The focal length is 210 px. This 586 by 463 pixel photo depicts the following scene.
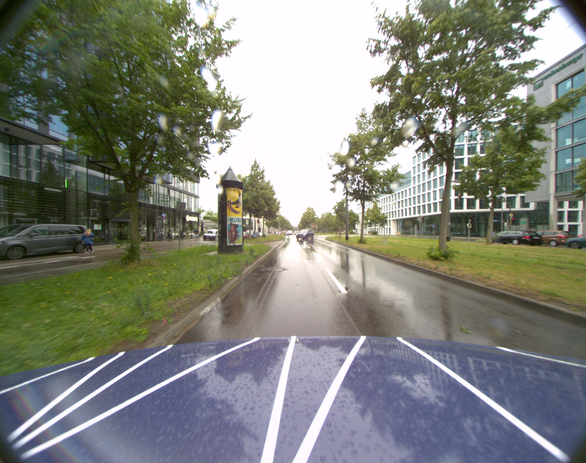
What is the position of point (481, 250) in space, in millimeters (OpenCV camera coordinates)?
(11996, 1091, 13197)

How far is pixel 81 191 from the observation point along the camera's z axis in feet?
63.0

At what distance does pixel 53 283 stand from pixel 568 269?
633 inches

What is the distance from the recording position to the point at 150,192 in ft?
25.7

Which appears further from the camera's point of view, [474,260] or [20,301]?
[474,260]

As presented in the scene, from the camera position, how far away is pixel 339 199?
26.6m

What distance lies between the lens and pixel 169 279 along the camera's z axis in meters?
5.89

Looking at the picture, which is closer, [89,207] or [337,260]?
[337,260]

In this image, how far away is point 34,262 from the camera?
10.7m

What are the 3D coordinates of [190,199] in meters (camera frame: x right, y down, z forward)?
(-19.14, -6.24, 37.78)

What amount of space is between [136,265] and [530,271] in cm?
1404

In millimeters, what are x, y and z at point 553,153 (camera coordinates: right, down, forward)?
(40432, -12461, 32074)

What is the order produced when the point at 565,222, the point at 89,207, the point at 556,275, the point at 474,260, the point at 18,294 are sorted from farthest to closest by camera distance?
1. the point at 565,222
2. the point at 89,207
3. the point at 474,260
4. the point at 556,275
5. the point at 18,294

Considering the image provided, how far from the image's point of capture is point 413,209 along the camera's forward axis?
7128 cm

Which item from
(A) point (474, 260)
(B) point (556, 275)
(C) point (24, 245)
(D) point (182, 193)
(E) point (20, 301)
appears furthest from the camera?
(D) point (182, 193)

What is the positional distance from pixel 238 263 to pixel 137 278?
12.0 feet

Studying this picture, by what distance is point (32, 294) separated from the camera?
4.77 metres

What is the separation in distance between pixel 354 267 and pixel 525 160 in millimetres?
20700

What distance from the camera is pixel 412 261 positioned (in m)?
8.52

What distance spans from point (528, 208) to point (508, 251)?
5611 centimetres

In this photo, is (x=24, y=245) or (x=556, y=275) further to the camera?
(x=24, y=245)

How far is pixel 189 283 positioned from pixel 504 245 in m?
22.8

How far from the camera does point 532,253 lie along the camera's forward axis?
11.4 metres
